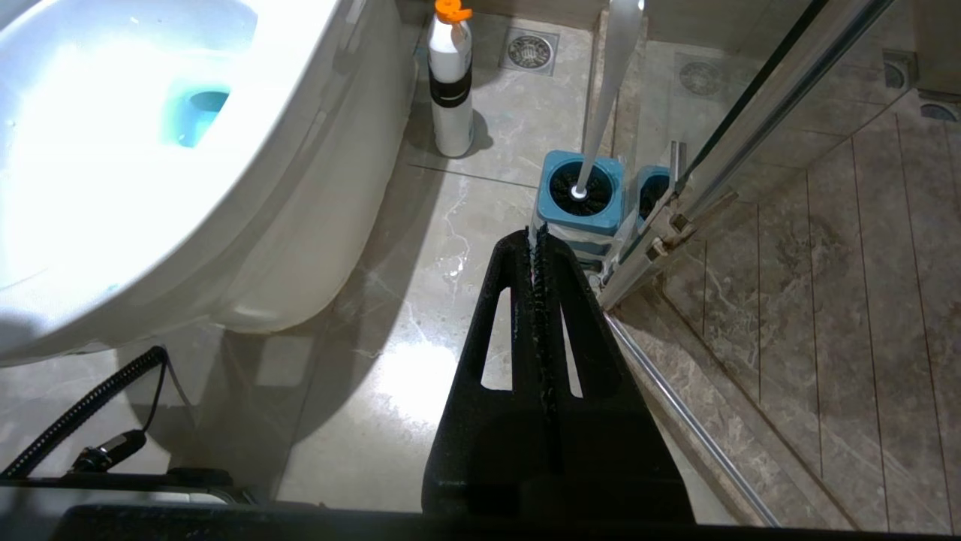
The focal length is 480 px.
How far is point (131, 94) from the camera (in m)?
0.524
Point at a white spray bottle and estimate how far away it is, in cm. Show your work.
Location: (448, 42)
Opposite edges: (429, 78), (471, 78)
Apparent size = 471 - 429 = 42 px
Actual size ~ 5.6 cm
Distance from the camera = focal length * actual size / apparent size = 480 * 5.6 / 42 = 64.0 cm
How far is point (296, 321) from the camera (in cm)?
68.2
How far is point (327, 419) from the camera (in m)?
0.669
